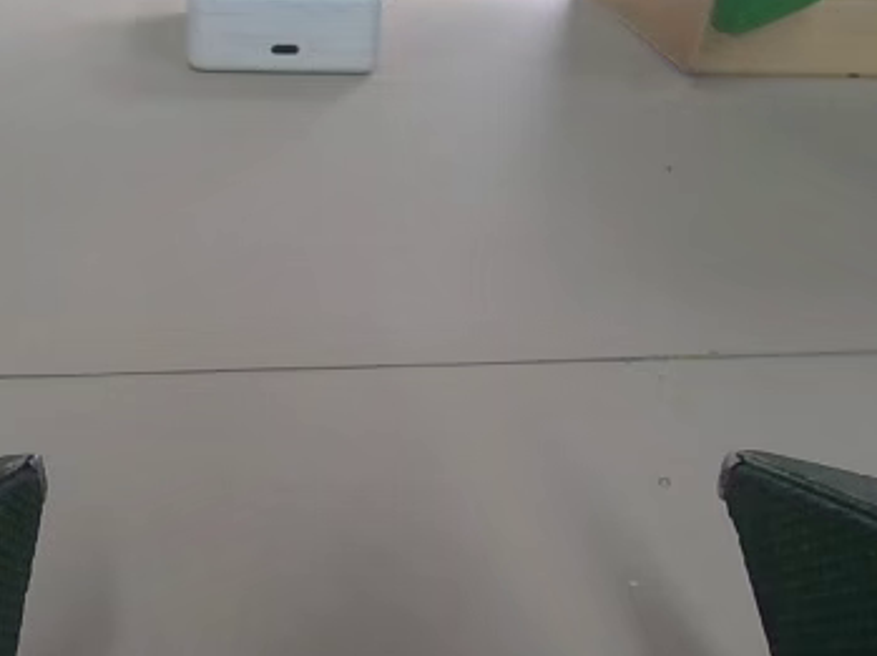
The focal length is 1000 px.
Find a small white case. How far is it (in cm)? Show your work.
Location: (285, 3)
Edges: (187, 5), (380, 5)
Size in the image = 380 - 187 = 193 px
Physical size ~ 6.0 cm
Depth = focal length * physical size / size in the image = 1000 * 6.0 / 193 = 31.1 cm
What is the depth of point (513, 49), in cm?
35.7
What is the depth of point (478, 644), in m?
0.131
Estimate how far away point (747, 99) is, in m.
0.321
